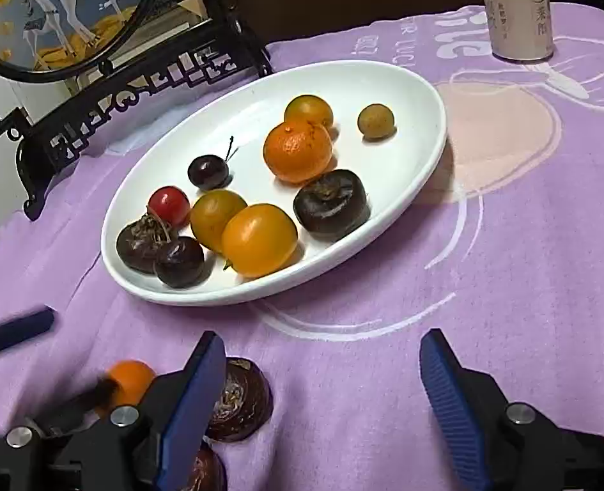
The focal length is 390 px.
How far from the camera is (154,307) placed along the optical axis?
239 mm

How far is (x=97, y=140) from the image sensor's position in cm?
50.0

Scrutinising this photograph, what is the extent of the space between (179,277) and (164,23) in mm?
1187

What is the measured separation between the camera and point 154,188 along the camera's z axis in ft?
1.043

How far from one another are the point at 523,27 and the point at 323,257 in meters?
0.290

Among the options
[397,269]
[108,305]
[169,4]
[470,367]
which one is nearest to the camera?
[470,367]

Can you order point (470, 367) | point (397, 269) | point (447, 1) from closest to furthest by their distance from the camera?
point (470, 367)
point (397, 269)
point (447, 1)

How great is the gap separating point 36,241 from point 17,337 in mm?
278

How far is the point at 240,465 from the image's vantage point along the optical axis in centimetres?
15.1

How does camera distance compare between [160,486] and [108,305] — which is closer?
[160,486]

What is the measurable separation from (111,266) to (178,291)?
1.94 inches

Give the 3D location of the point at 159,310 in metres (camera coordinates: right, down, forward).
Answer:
(-0.090, 0.041, 0.235)

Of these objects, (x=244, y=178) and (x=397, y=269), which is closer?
(x=397, y=269)

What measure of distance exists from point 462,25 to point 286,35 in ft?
2.583

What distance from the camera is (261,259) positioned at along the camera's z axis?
196mm

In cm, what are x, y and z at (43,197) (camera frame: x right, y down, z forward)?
(-38.0, -6.8, 48.3)

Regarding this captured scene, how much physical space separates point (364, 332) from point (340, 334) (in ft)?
0.037

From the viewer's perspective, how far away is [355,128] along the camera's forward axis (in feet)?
0.940

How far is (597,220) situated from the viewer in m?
0.161

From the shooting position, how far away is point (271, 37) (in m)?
1.066

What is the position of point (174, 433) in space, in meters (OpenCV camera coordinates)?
(-0.029, 0.041, 0.077)

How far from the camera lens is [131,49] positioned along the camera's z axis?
3.781 feet

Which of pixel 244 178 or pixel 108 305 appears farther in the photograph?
pixel 244 178
